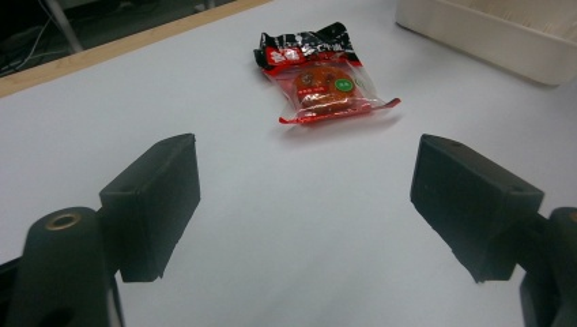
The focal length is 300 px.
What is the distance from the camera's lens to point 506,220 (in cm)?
7.0

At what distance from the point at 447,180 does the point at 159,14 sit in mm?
2150

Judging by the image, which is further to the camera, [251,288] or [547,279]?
[251,288]

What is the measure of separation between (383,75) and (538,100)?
0.535 feet

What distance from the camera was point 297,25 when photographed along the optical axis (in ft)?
1.317

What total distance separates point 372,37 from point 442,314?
0.331 meters

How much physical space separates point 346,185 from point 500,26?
25.7 centimetres

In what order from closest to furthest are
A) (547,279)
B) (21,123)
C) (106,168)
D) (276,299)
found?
(547,279) < (276,299) < (106,168) < (21,123)

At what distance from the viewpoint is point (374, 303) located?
0.179 m

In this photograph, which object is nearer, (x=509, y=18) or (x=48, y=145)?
(x=48, y=145)

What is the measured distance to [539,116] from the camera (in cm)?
29.5

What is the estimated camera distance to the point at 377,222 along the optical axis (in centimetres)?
21.4

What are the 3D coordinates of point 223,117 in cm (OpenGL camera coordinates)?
(-6.1, 4.3, -27.9)

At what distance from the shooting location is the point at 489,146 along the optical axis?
26.6cm

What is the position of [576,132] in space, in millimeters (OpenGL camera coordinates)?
(276, 30, -282)

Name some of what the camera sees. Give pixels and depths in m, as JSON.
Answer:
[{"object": "packet", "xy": [323, 78], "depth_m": 0.287}]

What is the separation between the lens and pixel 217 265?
0.624ft

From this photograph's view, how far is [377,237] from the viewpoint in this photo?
206mm
